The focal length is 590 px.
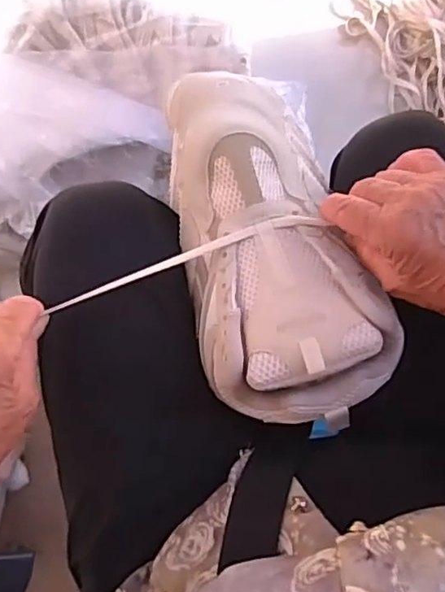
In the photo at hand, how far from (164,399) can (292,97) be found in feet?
1.88

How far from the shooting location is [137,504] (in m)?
0.39

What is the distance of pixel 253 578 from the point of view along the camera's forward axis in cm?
25.3

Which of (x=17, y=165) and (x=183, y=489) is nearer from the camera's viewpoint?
(x=183, y=489)

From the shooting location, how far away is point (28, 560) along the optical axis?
32.1 cm

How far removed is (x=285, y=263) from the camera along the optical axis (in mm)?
366

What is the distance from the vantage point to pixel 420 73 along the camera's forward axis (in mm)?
819

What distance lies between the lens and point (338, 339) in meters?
0.34

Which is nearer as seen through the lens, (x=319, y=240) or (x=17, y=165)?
(x=319, y=240)

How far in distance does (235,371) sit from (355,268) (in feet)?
0.33

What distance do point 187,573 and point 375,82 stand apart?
2.395 feet

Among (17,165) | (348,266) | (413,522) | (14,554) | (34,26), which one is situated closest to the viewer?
(413,522)

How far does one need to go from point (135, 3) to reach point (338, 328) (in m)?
0.57

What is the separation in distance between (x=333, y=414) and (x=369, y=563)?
0.495ft

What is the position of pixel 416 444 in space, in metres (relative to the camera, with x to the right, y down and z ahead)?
(0.130, 0.099, 0.392)

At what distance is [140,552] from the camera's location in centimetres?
38.3

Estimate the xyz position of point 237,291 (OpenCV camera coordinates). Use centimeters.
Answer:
(0.9, -0.3, 36.3)

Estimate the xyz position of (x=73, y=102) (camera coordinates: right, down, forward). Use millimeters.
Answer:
(-176, -230, 706)

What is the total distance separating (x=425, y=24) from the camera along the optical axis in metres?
0.81

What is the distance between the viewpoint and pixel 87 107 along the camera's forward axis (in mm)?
712

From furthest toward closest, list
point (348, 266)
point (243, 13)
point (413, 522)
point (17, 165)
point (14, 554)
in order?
point (243, 13) → point (17, 165) → point (348, 266) → point (14, 554) → point (413, 522)

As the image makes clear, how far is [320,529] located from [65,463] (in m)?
0.19

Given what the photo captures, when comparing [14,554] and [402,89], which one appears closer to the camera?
[14,554]
